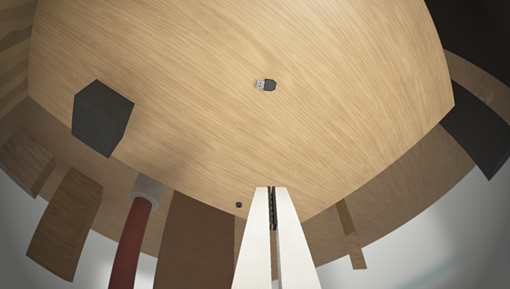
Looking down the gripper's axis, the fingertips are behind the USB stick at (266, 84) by 199mm.
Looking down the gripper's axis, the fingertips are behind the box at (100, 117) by 128mm.
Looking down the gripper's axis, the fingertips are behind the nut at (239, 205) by 196mm.
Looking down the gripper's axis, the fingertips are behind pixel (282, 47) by 208mm.
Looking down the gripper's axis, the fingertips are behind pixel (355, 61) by 214mm.
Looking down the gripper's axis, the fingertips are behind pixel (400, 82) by 220mm.
